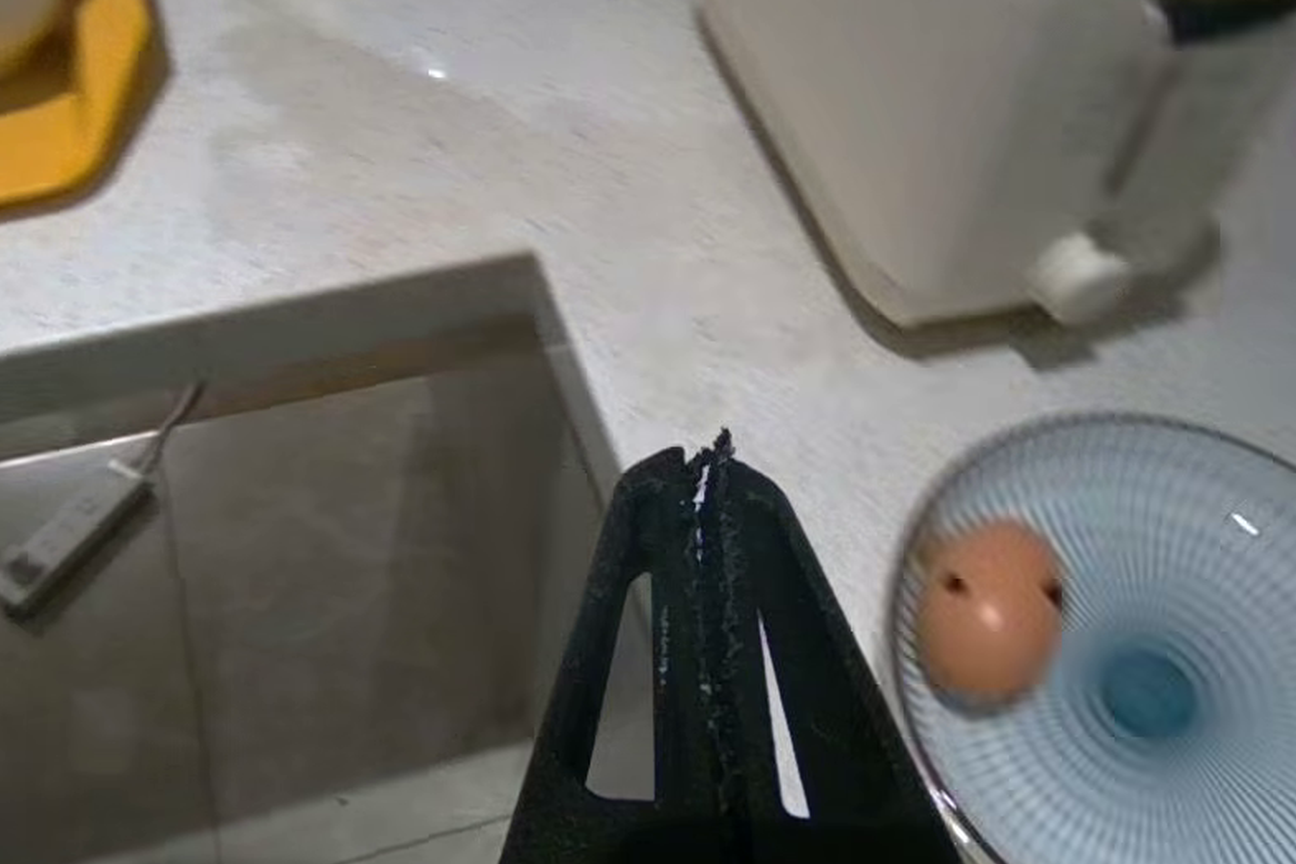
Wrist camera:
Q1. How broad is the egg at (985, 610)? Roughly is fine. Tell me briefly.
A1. Somewhere near 41 mm.

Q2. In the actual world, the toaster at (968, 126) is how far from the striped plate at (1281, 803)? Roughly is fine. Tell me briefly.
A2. They're about 222 mm apart.

